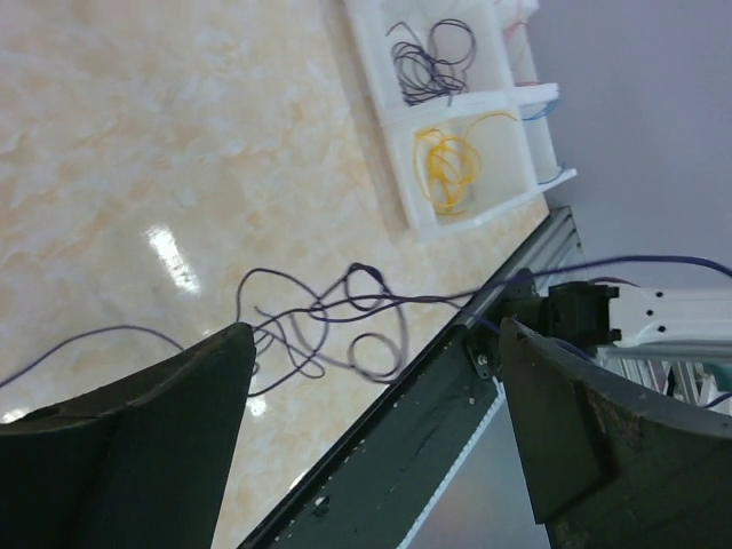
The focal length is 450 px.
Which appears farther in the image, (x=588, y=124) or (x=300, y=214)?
(x=588, y=124)

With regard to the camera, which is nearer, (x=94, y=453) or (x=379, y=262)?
(x=94, y=453)

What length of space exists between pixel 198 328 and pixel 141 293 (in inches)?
1.85

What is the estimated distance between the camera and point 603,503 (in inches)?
3.14

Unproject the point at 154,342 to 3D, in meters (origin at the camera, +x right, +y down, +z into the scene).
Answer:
(-0.149, 0.046, 0.304)

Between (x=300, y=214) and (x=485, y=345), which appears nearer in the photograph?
(x=300, y=214)

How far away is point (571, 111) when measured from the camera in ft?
2.37

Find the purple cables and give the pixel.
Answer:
(333, 321)

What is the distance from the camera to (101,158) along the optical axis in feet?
0.95

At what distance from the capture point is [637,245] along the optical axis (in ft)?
2.50

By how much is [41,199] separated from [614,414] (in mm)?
314

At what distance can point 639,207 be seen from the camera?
2.393 feet

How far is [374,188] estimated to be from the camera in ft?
1.52

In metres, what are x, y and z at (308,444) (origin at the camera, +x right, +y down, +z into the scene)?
(-0.055, 0.146, 0.384)

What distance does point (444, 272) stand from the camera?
0.54 metres

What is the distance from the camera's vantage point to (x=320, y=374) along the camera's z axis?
398 millimetres

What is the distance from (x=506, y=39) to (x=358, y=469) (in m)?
0.57

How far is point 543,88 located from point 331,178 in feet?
1.16
